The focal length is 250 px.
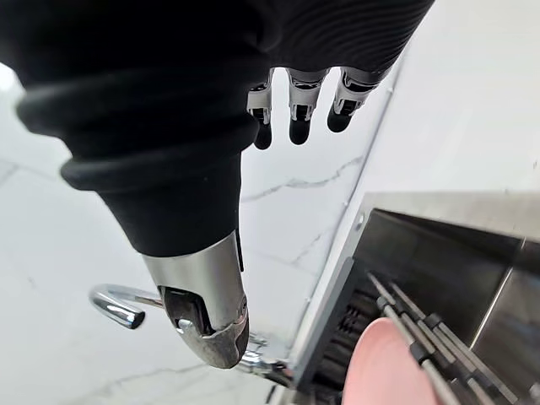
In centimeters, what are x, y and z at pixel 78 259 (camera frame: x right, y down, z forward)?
(-38.9, 10.0, 54.1)

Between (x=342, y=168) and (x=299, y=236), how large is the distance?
0.530ft

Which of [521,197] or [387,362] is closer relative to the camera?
[521,197]

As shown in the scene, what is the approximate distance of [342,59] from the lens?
76 millimetres

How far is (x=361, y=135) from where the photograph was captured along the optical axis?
0.506 m

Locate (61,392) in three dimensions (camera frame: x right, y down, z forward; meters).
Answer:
(-0.457, 0.409, 0.572)

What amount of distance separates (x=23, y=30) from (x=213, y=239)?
44 millimetres

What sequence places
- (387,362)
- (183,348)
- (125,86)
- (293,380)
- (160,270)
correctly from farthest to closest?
(183,348)
(293,380)
(387,362)
(160,270)
(125,86)

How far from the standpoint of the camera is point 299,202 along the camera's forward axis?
1.721ft

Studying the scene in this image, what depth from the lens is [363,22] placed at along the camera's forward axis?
6.2 cm

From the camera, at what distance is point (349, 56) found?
75 mm

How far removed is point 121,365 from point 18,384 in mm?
252

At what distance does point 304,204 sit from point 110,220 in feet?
1.320

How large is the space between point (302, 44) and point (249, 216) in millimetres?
475

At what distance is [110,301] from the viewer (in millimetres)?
290

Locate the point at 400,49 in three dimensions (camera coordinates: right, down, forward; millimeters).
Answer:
(45, -53, 84)

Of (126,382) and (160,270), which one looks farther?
(126,382)

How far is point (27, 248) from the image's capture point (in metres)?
0.540

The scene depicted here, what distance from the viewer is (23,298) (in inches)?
21.75

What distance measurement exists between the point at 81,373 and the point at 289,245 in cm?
54.1

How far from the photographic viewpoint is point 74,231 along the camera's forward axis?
53.2 centimetres

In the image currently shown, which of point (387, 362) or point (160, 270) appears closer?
point (160, 270)

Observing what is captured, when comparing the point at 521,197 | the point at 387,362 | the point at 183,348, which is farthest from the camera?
the point at 183,348
